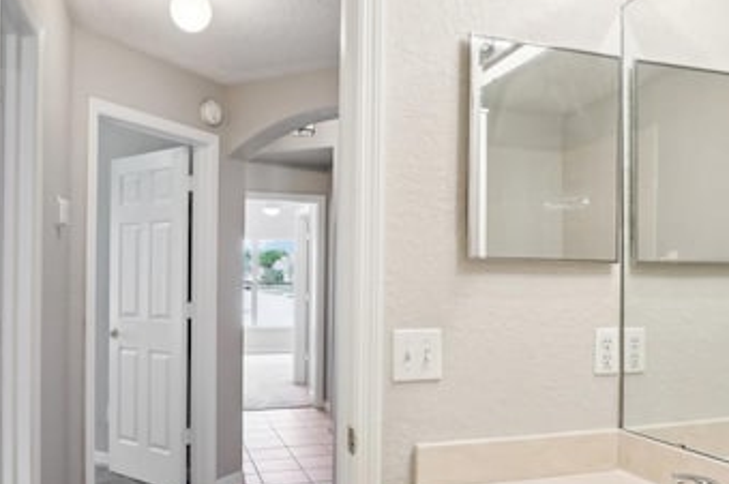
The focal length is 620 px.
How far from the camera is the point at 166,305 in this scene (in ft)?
12.4

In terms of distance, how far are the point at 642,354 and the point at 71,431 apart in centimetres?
239

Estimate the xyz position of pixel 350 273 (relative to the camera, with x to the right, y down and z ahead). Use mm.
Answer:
(-29, 72, 1384)

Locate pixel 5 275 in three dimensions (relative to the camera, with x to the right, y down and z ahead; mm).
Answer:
(-1194, 117, 2119)

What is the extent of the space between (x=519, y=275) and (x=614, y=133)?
0.45 meters

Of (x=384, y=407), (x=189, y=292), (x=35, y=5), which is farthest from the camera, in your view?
(x=189, y=292)

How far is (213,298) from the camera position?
367 cm

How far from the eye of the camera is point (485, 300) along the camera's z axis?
1449 mm

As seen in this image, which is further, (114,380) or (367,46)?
(114,380)

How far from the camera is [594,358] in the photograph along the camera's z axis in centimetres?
152

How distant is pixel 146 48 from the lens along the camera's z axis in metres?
3.27

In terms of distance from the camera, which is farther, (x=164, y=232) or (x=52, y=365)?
(x=164, y=232)

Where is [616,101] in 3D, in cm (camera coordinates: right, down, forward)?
(64, -35, 158)

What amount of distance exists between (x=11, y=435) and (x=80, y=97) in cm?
157

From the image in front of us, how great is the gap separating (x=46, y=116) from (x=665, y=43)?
2030 mm

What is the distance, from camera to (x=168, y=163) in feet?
12.6

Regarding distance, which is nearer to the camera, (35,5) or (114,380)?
(35,5)

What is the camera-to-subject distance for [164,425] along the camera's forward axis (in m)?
3.73

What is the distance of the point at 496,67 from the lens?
1464 millimetres

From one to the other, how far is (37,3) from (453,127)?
5.21 feet

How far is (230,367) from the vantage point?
379cm

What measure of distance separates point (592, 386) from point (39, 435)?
1864 mm

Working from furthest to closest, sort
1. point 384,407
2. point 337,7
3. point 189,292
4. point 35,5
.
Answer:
1. point 189,292
2. point 337,7
3. point 35,5
4. point 384,407
